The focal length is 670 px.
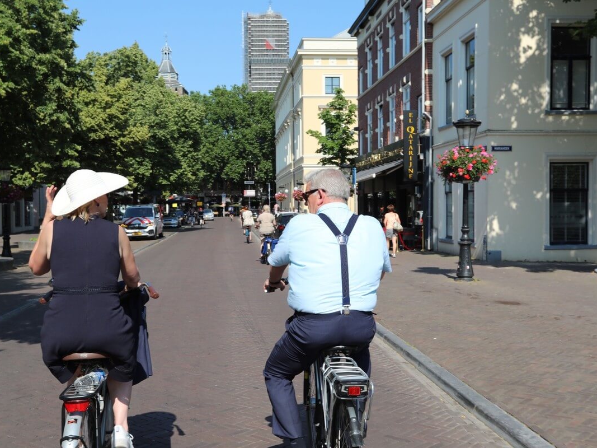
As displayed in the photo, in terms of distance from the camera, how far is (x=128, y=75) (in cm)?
5111

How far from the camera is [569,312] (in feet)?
33.6

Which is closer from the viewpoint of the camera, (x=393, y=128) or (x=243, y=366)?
(x=243, y=366)

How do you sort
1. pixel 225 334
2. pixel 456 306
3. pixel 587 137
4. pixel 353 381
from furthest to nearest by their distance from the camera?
1. pixel 587 137
2. pixel 456 306
3. pixel 225 334
4. pixel 353 381

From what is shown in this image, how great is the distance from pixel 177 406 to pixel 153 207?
3221 cm

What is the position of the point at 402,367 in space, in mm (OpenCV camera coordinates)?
(1084, 1497, 7075)

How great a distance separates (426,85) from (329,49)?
35.4m

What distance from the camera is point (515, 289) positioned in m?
13.1

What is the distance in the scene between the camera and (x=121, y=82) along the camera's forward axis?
3637 cm

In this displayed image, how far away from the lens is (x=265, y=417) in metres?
5.22

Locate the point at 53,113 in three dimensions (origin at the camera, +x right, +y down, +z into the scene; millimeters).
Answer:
(-7997, -3588, 21804)

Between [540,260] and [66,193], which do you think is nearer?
[66,193]

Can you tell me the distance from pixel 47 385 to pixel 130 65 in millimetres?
47639

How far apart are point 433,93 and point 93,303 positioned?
22.6m

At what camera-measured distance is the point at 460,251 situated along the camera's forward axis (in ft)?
48.0

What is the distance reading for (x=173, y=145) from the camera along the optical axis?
4623cm

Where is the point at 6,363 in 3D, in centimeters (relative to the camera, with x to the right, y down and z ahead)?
(-311, 148, 711)

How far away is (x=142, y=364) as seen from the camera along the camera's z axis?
12.3ft

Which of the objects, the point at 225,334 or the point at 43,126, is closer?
the point at 225,334

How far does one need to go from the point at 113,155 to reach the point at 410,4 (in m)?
17.4

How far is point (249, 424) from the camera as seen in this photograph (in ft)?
16.5

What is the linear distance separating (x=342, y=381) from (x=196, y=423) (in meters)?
2.18

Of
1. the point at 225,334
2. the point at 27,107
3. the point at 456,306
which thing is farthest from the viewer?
the point at 27,107
